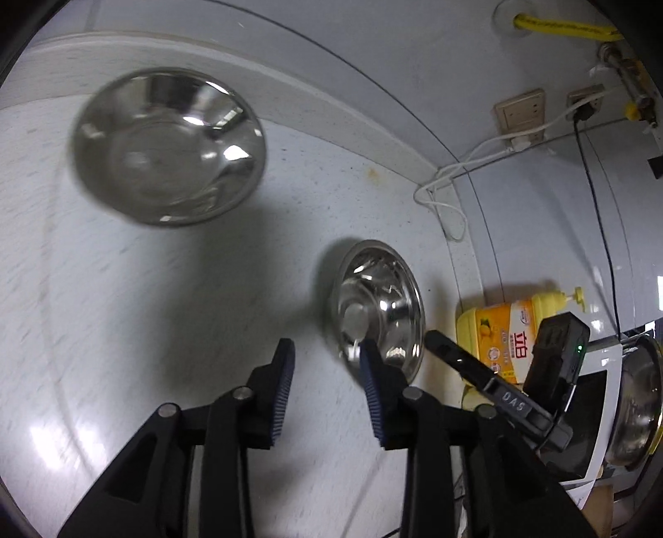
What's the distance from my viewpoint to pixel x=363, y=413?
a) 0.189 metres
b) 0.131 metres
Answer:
a
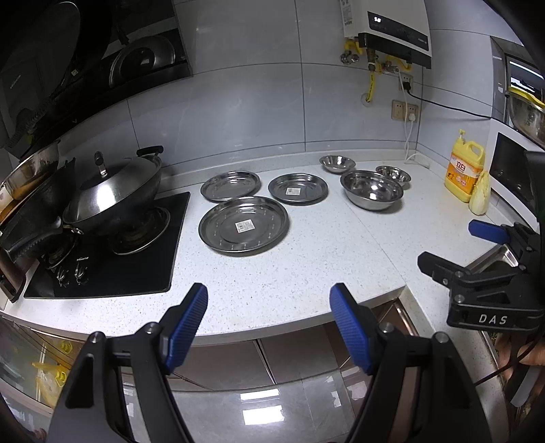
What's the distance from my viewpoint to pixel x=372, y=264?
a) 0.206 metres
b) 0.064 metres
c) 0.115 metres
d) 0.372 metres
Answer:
d
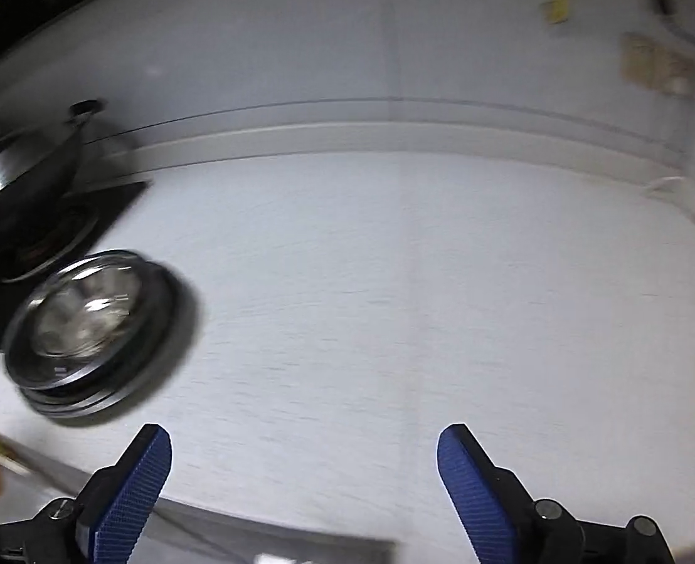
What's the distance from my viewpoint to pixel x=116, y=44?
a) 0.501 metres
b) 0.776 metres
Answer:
a
